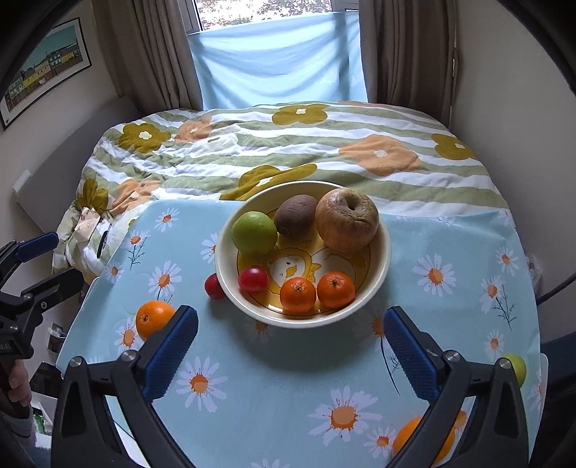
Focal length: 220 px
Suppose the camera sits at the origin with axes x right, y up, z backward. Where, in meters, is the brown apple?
(0.057, 0.027, -0.212)
